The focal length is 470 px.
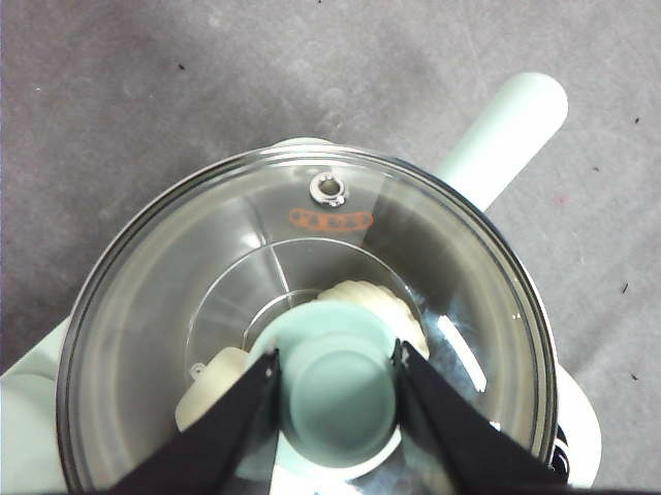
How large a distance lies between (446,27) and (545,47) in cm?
7.6

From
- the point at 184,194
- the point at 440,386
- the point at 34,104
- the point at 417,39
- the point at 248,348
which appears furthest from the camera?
the point at 417,39

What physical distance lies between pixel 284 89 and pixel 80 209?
0.487ft

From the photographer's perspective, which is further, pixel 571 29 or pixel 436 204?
pixel 571 29

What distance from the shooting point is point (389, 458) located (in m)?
0.166

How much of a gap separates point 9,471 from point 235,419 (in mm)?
160

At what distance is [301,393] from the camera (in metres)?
0.104

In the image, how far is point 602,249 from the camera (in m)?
0.333

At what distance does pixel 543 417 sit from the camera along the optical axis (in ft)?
0.508

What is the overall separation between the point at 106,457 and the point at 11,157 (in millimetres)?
220

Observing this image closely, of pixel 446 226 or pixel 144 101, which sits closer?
pixel 446 226

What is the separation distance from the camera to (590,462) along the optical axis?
256 mm

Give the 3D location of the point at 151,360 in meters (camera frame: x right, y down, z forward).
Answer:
(-0.063, 0.038, 0.160)

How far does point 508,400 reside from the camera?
165 mm

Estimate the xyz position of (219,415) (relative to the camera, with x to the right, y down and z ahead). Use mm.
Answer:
(-22, 31, 88)

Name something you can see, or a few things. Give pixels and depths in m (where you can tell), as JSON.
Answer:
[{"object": "ridged bun", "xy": [368, 302]}, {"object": "smooth bun", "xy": [213, 382], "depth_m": 0.171}]

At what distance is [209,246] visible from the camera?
6.31 inches

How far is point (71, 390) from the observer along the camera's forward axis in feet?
0.462
